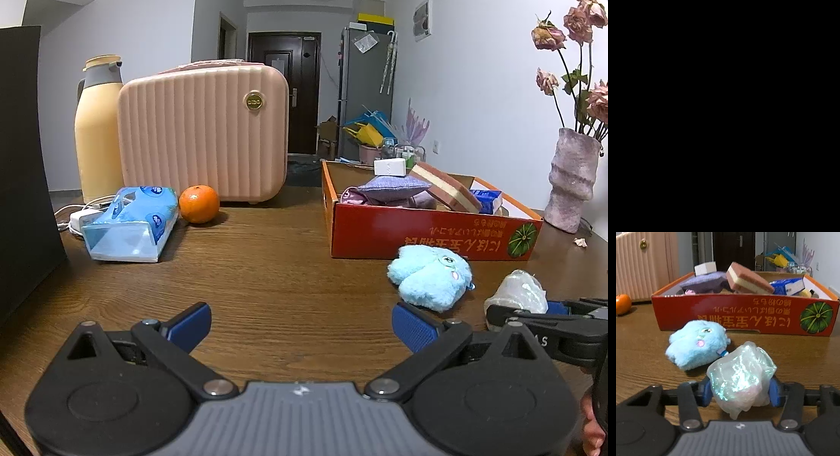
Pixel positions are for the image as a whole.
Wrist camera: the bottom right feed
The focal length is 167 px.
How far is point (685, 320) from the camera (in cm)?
28.1
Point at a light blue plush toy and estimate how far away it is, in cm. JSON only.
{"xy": [697, 345], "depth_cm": 19.9}
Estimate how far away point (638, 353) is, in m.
0.238
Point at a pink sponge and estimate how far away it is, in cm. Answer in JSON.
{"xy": [748, 282], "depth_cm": 26.0}
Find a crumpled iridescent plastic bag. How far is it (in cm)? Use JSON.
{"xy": [742, 378], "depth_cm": 11.8}
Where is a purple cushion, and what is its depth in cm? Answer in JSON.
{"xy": [705, 283], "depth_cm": 29.0}
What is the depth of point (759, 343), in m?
0.260
